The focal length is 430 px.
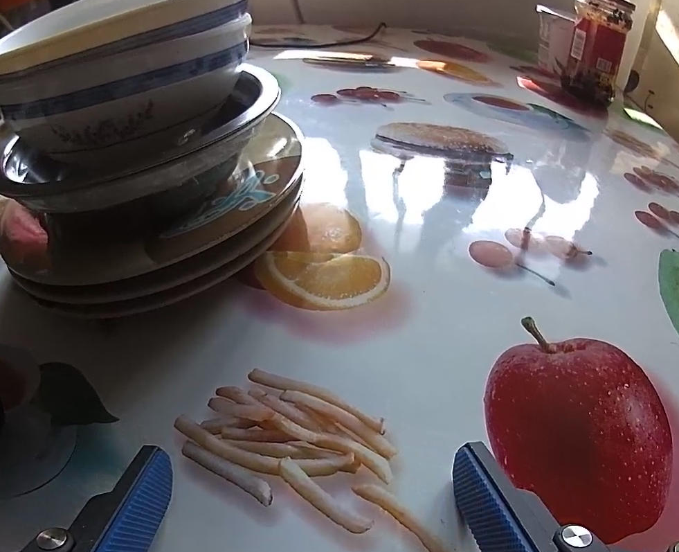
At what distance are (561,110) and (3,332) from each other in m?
0.450

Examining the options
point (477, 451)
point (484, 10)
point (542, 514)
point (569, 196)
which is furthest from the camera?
point (484, 10)

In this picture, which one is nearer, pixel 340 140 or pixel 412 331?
pixel 412 331

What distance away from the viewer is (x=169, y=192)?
14.1 centimetres

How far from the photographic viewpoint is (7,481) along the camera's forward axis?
0.100 meters

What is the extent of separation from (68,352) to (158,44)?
0.386ft

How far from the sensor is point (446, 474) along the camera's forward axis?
0.373 ft

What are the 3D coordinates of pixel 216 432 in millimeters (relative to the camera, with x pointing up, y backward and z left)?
(-48, -121, 38)

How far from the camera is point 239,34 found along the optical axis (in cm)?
13.5

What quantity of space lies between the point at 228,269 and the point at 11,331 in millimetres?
107

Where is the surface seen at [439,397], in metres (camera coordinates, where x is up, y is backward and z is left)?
(-0.039, -0.133, -0.033)

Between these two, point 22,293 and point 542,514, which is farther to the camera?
point 22,293

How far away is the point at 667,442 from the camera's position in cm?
11.8

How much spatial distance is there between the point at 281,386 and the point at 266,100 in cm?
10.4

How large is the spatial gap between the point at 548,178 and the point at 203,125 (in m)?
0.205

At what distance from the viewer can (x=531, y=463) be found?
0.115 meters

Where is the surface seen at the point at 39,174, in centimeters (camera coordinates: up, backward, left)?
(4.6, -13.7, 11.8)

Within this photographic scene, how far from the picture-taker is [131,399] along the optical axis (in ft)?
0.418

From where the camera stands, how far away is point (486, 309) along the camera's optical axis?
0.161 meters

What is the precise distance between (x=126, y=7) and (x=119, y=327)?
15.4 centimetres

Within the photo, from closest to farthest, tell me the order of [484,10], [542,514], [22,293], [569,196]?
[542,514], [22,293], [569,196], [484,10]

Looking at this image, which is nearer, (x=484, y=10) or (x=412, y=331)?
(x=412, y=331)

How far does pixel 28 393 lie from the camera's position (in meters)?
0.126
